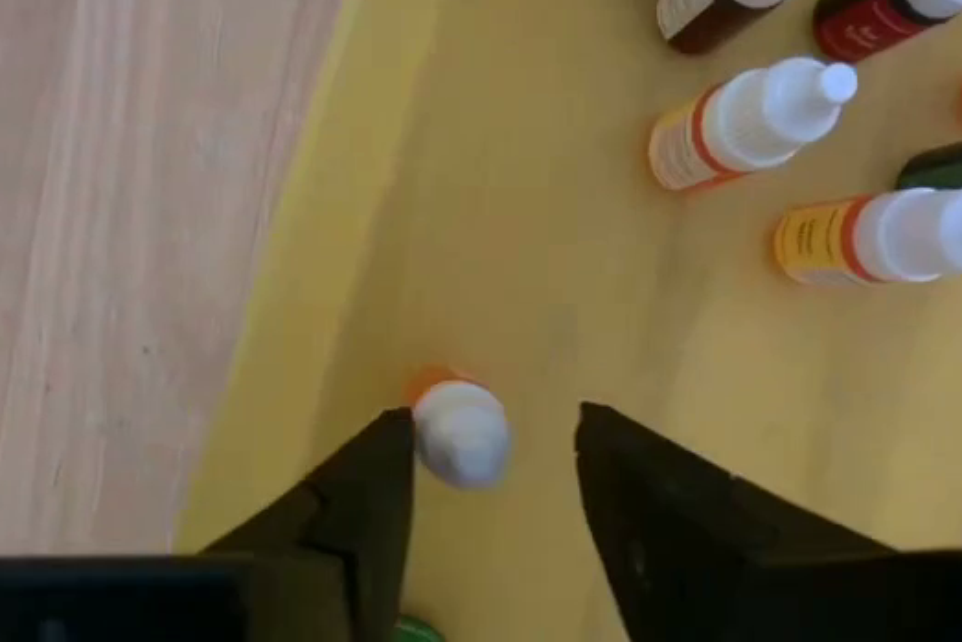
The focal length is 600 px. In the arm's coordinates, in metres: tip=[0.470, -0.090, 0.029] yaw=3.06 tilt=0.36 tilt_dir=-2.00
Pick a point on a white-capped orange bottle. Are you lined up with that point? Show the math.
White-capped orange bottle: pixel (458, 431)
Spot straight below the gripper: (490, 420)
Offset right in the picture ≈ -0.007 m
Offset up in the picture ≈ 0.000 m
Picture right, in the arm's axes = (cos(yaw), sin(yaw)) = (cos(3.06), sin(3.06)) = (-0.997, 0.082)
Picture up, in the arm's axes = (-sin(yaw), cos(yaw)) = (-0.082, -0.997)
Move = offset right × picture right + offset up × picture up = -0.007 × (-0.997, 0.082) + 0.000 × (-0.082, -0.997) = (0.007, -0.001) m
Goal = tip + move = (0.470, -0.090) + (0.007, -0.001) = (0.477, -0.091) m
Length of the move = √(0.007² + (-0.001)²) = 0.007 m
Lined up (within 0.02 m)? 0.007 < 0.02, so yes
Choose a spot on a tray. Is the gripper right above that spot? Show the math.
Tray: pixel (615, 219)
Spot straight below the gripper: (490, 420)
Offset right in the picture ≈ 0.037 m
Offset up in the picture ≈ 0.042 m
Picture right, in the arm's axes = (cos(yaw), sin(yaw)) = (cos(3.06), sin(3.06)) = (-0.997, 0.082)
Picture up, in the arm's axes = (-sin(yaw), cos(yaw)) = (-0.082, -0.997)
Move = offset right × picture right + offset up × picture up = 0.037 × (-0.997, 0.082) + 0.042 × (-0.082, -0.997) = (-0.040, -0.039) m
Goal = tip + move = (0.470, -0.090) + (-0.040, -0.039) = (0.430, -0.129) m
Length of the move = √((-0.040)² + (-0.039)²) = 0.056 m
Lined up (within 0.02 m)? 0.056 ≥ 0.02, so no
